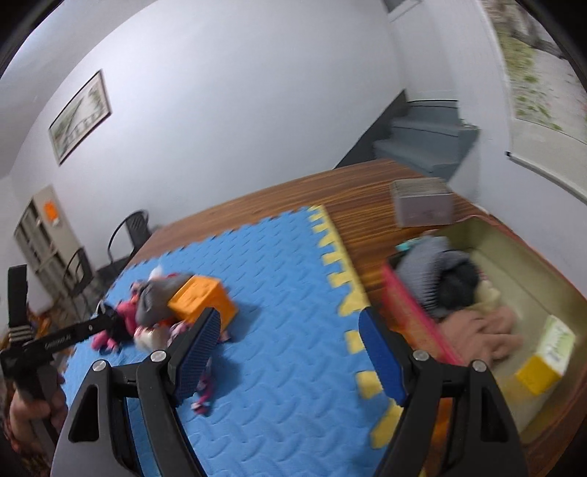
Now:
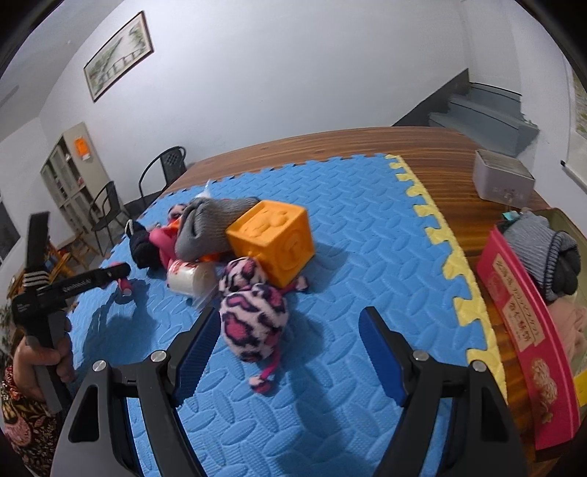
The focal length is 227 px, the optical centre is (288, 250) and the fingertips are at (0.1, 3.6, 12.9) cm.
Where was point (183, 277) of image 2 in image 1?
[145, 339]
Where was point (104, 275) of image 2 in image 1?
[85, 329]
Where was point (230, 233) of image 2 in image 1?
[170, 305]
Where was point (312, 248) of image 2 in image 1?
[234, 307]
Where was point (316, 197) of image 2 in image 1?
[244, 262]
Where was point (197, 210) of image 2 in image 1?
[147, 290]
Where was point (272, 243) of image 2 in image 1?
[196, 310]
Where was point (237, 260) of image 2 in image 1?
[176, 324]
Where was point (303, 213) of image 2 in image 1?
[218, 284]
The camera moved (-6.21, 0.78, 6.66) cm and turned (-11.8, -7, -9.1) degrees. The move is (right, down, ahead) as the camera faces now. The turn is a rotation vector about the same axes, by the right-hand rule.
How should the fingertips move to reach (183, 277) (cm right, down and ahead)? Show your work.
Same point in image 1: (145, 339)
Lens distortion: too large to triangulate
Depth ~ 19.1 cm
Right of the camera ~ -9.5 cm
Down from the camera ~ 2.5 cm
Offset = (right, down, depth) - fingertips = (-9.5, 2.5, 19.1) - (0.1, 3.6, 12.9) = (-9.6, -1.1, 6.2) cm
Between the fingers? no
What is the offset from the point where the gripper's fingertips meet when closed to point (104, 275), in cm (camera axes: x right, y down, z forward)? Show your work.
Same point in image 1: (85, 329)
Lens distortion: too large to triangulate
Depth ~ 19.5 cm
Right of the camera ~ -21.0 cm
Down from the camera ~ 2.8 cm
Offset = (right, down, depth) - fingertips = (-21.0, 2.8, 19.5) - (0.1, 3.6, 12.9) = (-21.1, -0.8, 6.6) cm
Between the fingers? no
